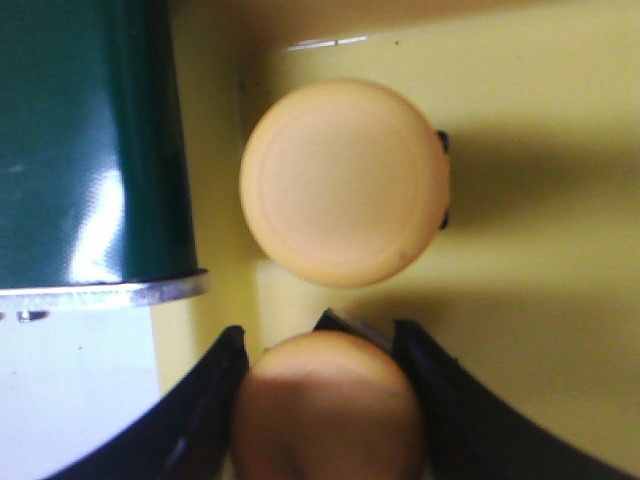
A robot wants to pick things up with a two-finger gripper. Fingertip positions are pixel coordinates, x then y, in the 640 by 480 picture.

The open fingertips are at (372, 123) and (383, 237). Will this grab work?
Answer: No

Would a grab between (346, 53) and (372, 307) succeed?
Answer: Yes

